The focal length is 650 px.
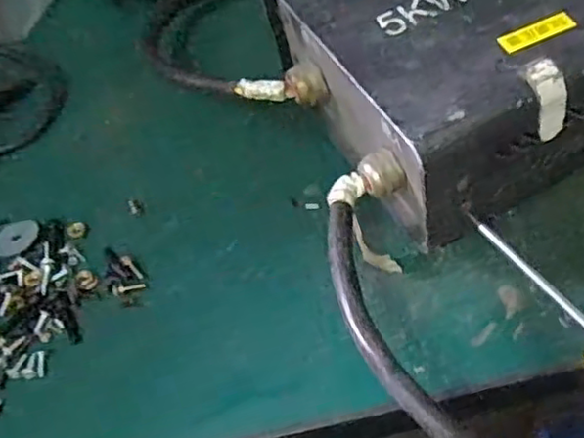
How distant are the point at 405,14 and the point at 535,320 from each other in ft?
0.60

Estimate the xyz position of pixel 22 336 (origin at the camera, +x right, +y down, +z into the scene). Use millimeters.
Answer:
(-151, 71, 408)

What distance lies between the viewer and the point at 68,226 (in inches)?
17.60

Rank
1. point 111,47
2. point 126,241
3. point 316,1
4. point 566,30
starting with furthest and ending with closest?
point 111,47
point 126,241
point 316,1
point 566,30

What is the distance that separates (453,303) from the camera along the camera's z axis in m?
0.36

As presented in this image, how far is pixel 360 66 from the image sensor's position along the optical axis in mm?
337

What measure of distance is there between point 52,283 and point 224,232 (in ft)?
0.35

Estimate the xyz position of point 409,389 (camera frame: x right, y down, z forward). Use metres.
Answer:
(0.052, 0.075, 0.275)

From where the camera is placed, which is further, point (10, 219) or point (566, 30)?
point (10, 219)

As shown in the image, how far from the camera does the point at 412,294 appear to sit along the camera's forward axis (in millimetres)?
370

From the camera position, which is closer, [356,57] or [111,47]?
[356,57]

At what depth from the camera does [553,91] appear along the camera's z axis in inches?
12.23

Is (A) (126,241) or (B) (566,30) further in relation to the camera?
(A) (126,241)

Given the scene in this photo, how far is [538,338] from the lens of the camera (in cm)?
33.8

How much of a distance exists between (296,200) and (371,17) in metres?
0.12

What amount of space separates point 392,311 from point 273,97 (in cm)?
15.4

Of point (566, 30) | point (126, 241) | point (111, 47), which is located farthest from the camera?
point (111, 47)

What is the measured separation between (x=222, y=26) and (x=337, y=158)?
169 mm

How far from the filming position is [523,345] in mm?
338

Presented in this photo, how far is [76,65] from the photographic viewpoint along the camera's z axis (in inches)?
21.17

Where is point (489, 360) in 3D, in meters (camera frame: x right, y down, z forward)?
(0.110, 0.078, 0.340)

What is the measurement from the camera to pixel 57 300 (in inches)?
16.46
